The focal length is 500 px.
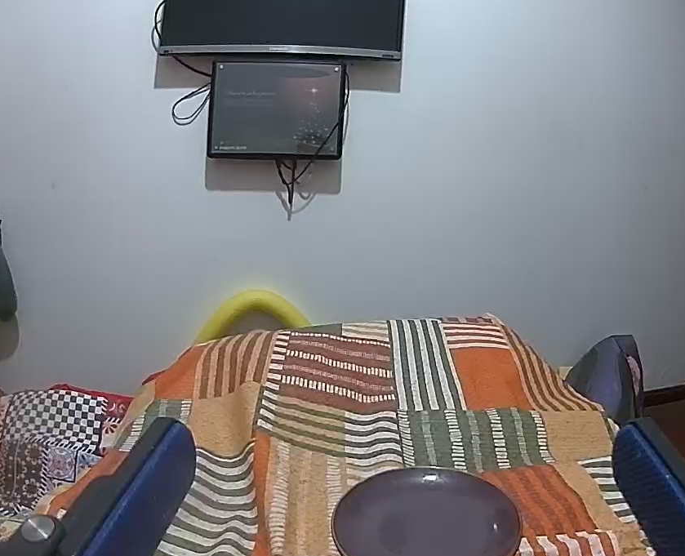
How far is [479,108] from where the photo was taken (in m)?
1.51

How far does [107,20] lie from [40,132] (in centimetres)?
41.2

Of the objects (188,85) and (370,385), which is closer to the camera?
(370,385)

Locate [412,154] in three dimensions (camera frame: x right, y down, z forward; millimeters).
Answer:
(214, -385, 1524)

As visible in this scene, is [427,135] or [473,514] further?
[427,135]

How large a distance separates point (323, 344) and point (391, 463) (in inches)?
11.22

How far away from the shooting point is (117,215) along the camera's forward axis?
145.9 centimetres

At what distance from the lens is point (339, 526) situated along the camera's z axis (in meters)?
0.47

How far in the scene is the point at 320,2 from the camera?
132.9 centimetres

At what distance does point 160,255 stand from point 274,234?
0.37 m

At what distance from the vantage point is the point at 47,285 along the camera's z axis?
4.826ft

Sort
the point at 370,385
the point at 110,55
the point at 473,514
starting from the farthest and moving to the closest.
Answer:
1. the point at 110,55
2. the point at 370,385
3. the point at 473,514

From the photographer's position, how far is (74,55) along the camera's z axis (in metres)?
1.33

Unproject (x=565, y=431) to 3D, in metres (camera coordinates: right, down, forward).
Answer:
(0.331, 0.234, 0.680)

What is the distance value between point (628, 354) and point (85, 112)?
1958 mm

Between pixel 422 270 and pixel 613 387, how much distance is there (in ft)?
2.50

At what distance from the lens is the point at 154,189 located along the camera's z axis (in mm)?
1457

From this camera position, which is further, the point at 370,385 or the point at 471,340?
the point at 471,340

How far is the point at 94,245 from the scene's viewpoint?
146.8 centimetres

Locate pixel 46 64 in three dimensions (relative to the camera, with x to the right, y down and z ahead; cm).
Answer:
(-98.1, -67.7, 132.1)

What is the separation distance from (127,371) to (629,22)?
2.20 metres

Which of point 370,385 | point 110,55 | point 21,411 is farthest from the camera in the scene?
point 110,55

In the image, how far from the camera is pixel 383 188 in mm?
1538
